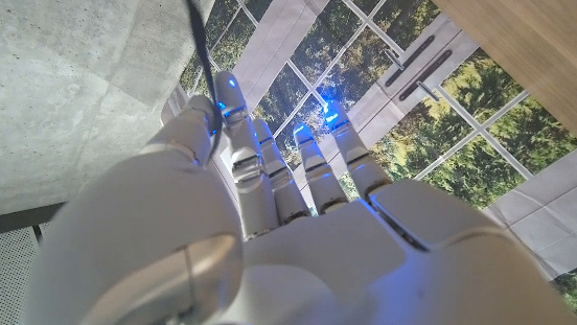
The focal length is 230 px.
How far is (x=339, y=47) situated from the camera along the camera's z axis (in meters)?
0.583

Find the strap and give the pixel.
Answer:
[198, 39]

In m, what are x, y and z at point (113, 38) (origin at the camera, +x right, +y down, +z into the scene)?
(-0.542, -0.355, 0.729)

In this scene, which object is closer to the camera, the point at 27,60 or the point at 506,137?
the point at 506,137

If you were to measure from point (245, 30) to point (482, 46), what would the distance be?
61.0cm

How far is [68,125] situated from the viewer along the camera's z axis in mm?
880

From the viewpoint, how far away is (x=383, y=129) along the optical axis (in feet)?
1.780

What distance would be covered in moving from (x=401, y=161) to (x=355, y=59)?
9.84 inches

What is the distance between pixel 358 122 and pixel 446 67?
203 mm

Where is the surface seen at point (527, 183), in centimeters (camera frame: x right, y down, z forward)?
(44.1, 3.5, 42.6)

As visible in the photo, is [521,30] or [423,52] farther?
[423,52]

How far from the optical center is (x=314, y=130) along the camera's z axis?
63.9cm

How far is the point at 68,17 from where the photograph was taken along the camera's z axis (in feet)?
2.069

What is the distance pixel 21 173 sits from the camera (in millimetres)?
928

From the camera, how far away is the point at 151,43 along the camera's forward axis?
804 millimetres

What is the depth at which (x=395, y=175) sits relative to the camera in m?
0.538

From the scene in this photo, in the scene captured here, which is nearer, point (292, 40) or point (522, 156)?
point (522, 156)

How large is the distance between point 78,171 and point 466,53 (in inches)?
58.08
